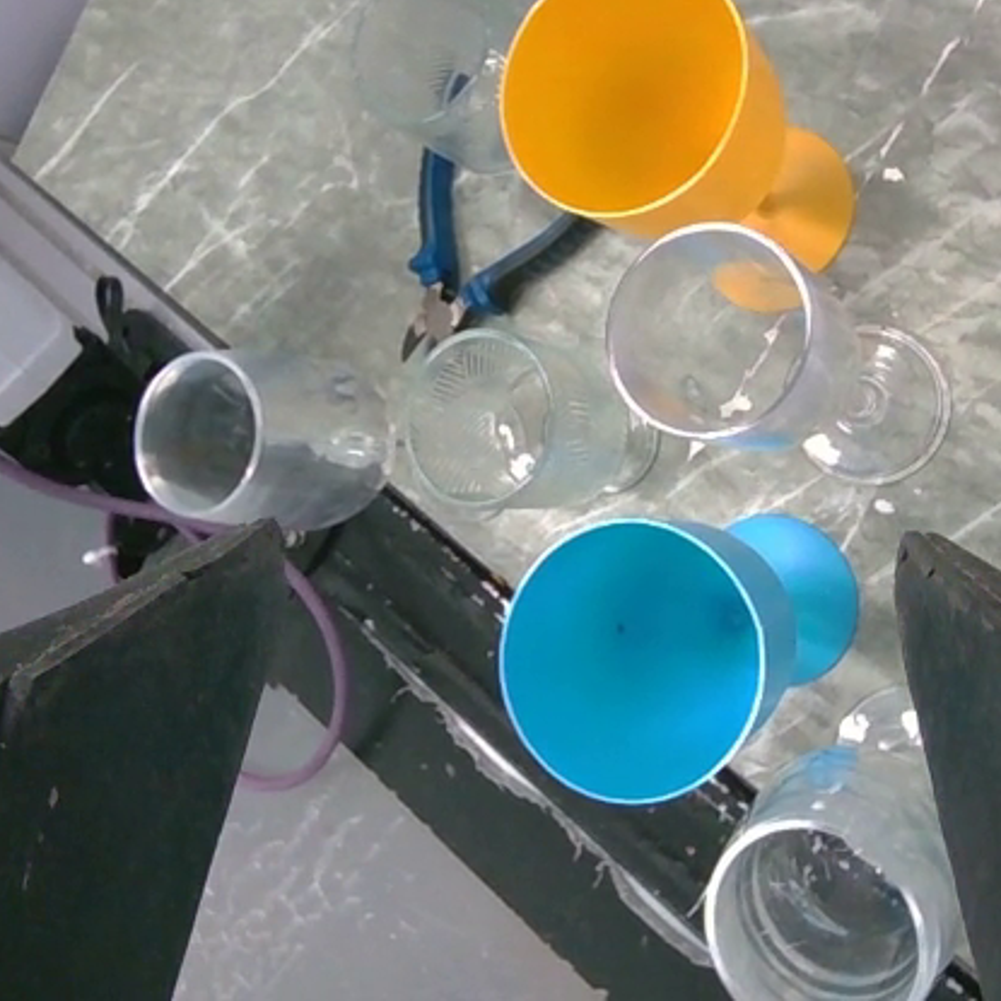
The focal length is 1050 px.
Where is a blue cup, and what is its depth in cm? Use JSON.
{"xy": [671, 616], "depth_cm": 39.1}
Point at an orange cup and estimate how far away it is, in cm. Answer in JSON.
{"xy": [659, 145], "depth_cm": 39.6}
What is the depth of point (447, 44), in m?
0.505
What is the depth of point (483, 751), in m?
0.508
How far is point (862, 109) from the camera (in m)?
0.459
